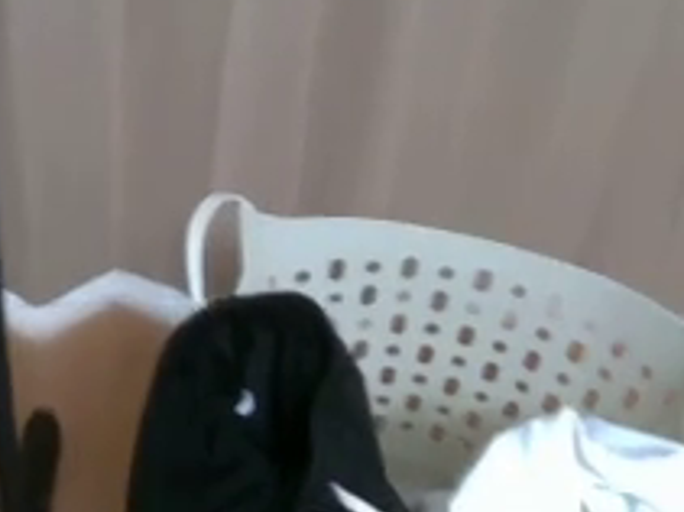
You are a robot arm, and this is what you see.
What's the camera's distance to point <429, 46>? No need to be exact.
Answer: 114cm.
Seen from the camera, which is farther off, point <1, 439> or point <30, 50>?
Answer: Point <30, 50>.
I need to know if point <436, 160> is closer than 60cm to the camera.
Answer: No.
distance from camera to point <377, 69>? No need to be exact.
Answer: 114cm.
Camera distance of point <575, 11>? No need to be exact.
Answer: 113cm.
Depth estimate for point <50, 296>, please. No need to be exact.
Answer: 126cm.
